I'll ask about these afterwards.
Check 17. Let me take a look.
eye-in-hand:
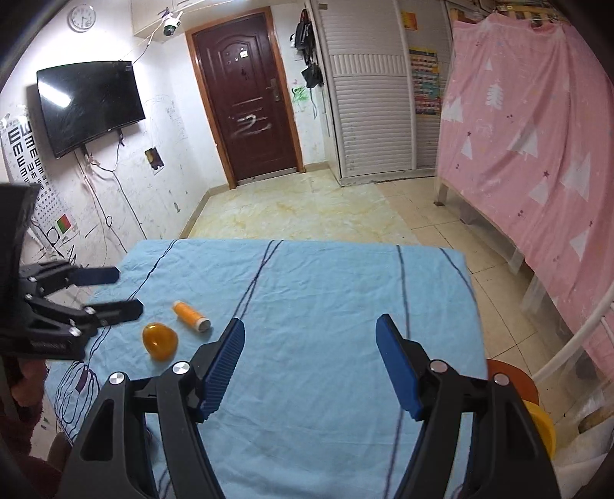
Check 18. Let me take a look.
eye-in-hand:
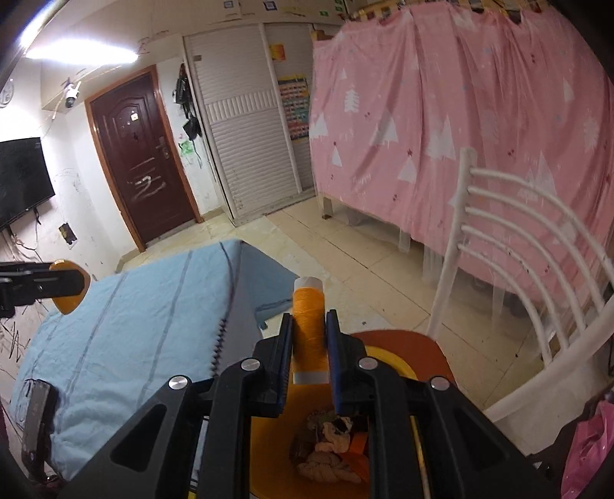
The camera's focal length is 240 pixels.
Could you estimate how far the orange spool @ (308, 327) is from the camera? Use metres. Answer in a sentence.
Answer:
By my estimate, the orange spool @ (308, 327) is 0.109 m from the camera.
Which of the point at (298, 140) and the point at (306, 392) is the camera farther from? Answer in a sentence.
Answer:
In terms of distance to the camera, between the point at (298, 140) and the point at (306, 392) the larger belongs to the point at (298, 140).
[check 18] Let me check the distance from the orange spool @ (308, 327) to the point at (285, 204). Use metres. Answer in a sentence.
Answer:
The straight-line distance between the orange spool @ (308, 327) and the point at (285, 204) is 2.387 m.
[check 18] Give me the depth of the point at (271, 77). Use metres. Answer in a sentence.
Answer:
The image puts the point at (271, 77) at a depth of 1.695 m.
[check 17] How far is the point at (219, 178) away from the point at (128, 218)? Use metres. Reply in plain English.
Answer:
Straight-line distance, the point at (219, 178) to the point at (128, 218): 1.540 m.
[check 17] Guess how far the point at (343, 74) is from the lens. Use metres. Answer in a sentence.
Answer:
The point at (343, 74) lies at roughly 1.434 m from the camera.
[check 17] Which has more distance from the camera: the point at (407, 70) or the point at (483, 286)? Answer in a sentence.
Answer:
Of the two, the point at (483, 286) and the point at (407, 70), the farther is the point at (407, 70).
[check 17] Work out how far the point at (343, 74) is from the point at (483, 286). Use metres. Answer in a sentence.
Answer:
As the crow flies, the point at (343, 74) to the point at (483, 286) is 1.821 m.
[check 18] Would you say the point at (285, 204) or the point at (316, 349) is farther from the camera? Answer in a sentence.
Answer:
Depth comparison of the point at (285, 204) and the point at (316, 349): the farther is the point at (285, 204).
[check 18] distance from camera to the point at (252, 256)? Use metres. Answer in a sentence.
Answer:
By my estimate, the point at (252, 256) is 0.394 m from the camera.
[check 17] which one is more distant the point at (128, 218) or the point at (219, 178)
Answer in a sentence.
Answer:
Of the point at (128, 218) and the point at (219, 178), the more distant from the viewpoint is the point at (219, 178).
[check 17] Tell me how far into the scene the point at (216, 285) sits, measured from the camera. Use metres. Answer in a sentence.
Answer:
The estimated depth of the point at (216, 285) from the camera is 0.278 m.
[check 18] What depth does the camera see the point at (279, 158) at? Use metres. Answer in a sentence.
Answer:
Along the camera's viewing axis, the point at (279, 158) is 2.155 m out.
